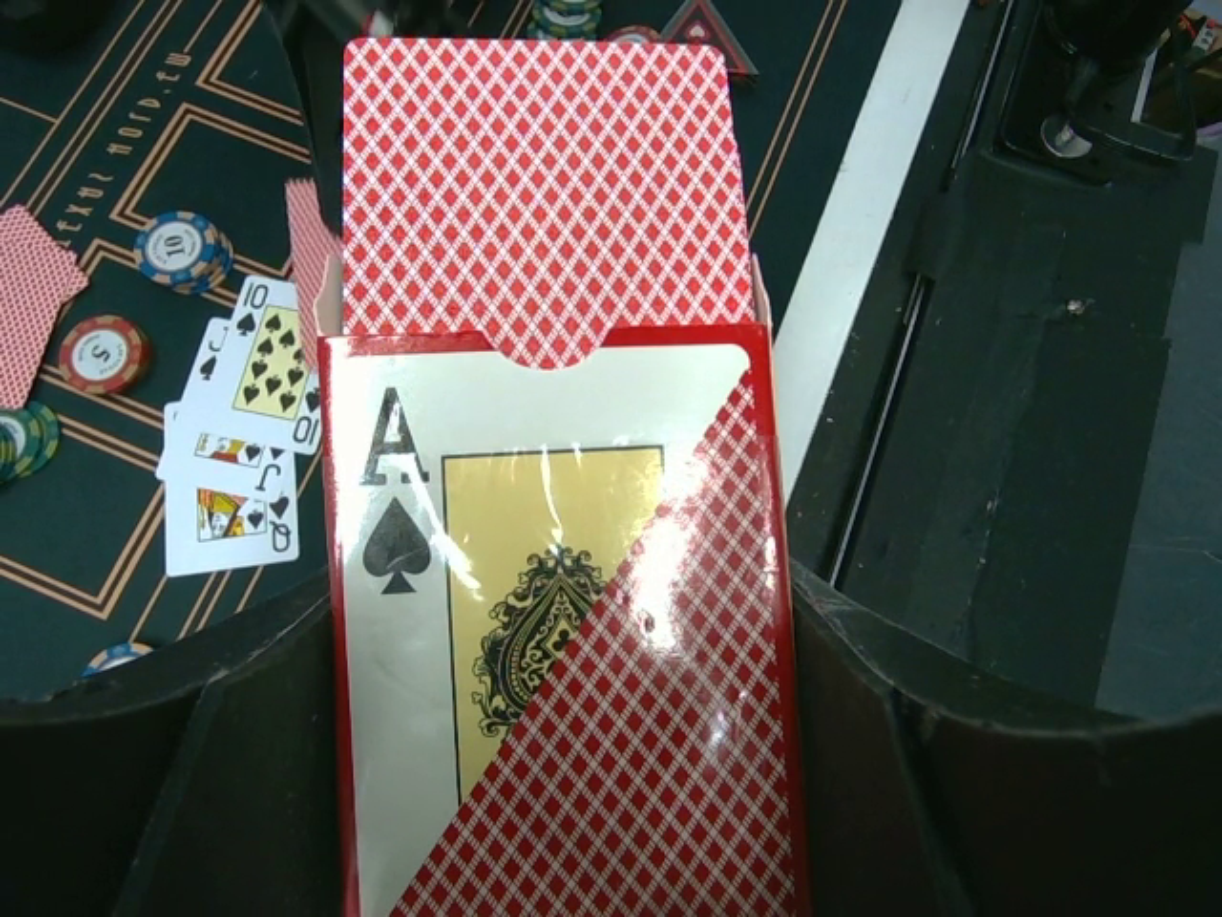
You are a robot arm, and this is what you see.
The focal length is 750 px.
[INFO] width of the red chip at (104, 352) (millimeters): 44
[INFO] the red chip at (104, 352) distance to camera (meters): 0.37
